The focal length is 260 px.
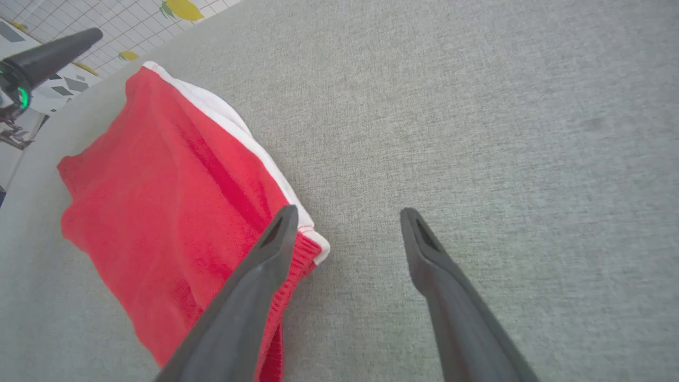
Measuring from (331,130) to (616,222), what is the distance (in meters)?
0.152

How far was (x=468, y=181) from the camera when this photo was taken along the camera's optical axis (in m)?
0.135

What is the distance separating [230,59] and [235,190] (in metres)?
0.158

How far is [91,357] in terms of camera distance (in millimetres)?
210

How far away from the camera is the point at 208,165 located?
0.646 feet

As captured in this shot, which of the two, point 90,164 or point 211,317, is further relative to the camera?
point 90,164

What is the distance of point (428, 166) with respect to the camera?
14.4 cm

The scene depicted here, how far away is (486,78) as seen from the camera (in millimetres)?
149

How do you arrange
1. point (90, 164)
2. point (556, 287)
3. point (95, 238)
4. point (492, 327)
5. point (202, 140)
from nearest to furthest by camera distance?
point (492, 327) < point (556, 287) < point (202, 140) < point (95, 238) < point (90, 164)

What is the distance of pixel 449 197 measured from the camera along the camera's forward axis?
136 millimetres

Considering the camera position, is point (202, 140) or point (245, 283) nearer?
point (245, 283)

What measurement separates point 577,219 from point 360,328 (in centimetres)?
11.3

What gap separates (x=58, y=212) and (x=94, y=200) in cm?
10.4

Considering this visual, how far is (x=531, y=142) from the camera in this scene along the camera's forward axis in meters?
0.130

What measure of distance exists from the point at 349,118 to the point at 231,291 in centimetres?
13.4

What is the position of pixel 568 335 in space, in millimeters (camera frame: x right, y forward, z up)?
(94, 104, -60)

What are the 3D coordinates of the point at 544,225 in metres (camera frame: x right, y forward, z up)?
(0.093, 0.118, -0.016)

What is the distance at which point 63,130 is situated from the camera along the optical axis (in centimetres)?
38.7

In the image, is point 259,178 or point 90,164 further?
point 90,164

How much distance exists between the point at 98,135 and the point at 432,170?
0.397 metres

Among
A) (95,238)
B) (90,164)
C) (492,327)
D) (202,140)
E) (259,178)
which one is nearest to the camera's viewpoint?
(492,327)

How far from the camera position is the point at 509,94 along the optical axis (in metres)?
0.141

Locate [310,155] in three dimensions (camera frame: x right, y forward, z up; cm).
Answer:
(-2.0, 17.7, 2.3)
